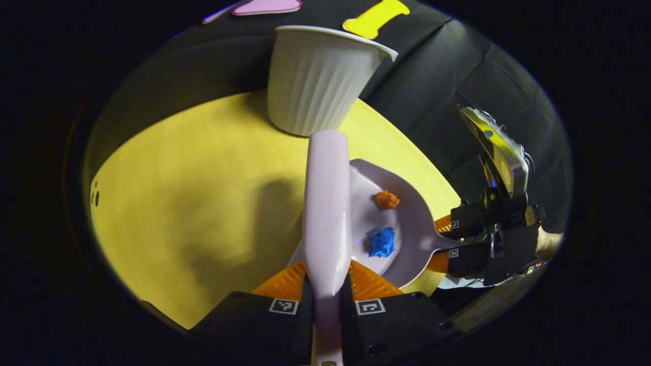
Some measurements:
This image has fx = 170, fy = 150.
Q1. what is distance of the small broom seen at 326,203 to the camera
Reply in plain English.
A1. From the viewpoint of this photo, the small broom seen at 326,203 is 113 millimeters away.

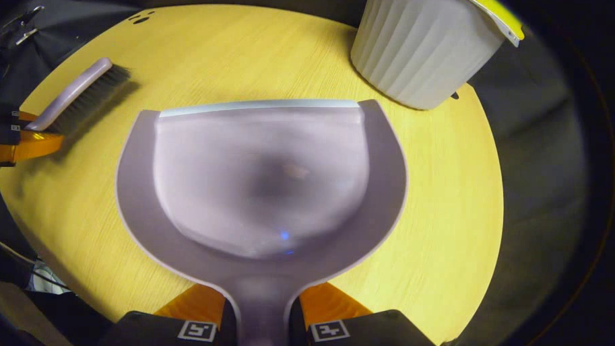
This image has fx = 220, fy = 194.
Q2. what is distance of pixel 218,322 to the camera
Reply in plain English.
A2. From the viewpoint of this photo, pixel 218,322 is 69 millimeters away.

